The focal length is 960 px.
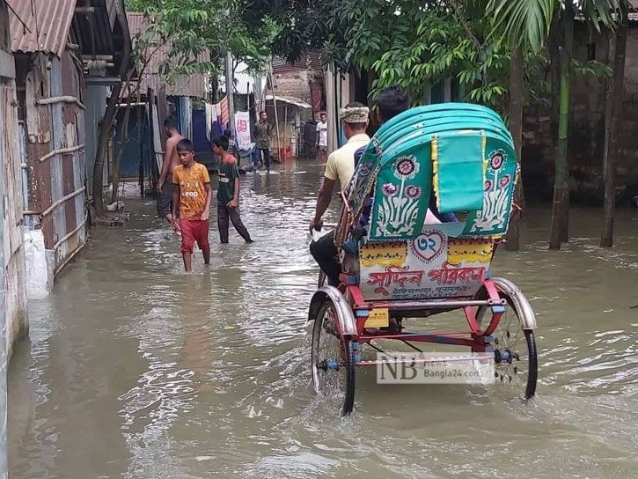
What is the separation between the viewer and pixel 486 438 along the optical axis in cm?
536

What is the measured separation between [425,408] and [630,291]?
445 centimetres

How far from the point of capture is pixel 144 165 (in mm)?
21704

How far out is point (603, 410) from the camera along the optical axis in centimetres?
577

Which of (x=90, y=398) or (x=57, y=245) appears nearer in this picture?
(x=90, y=398)

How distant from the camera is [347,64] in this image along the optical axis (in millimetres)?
16232

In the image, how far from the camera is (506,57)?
12.6 metres

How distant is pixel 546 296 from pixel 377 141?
462cm

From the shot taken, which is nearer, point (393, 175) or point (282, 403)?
point (393, 175)

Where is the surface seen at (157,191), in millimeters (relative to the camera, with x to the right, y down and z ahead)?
(-2993, -886, 17793)

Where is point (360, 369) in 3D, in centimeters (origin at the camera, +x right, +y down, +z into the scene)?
(29, 92, 682)

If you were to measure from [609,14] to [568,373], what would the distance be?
16.8 feet

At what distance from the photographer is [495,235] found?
5.49 m

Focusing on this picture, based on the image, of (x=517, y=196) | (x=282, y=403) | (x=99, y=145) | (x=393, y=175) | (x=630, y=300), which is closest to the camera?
(x=393, y=175)

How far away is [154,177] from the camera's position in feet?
69.1

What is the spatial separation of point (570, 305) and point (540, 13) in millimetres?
2826

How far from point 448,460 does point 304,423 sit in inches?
38.9

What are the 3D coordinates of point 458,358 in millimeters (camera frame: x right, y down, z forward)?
(819, 698, 5604)

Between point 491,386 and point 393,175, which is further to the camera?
point 491,386

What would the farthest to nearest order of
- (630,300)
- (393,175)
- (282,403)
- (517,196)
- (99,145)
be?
1. (99,145)
2. (517,196)
3. (630,300)
4. (282,403)
5. (393,175)

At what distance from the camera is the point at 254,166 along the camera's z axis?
29.8 metres

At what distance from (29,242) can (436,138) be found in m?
5.39

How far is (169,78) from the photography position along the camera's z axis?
17.5 meters
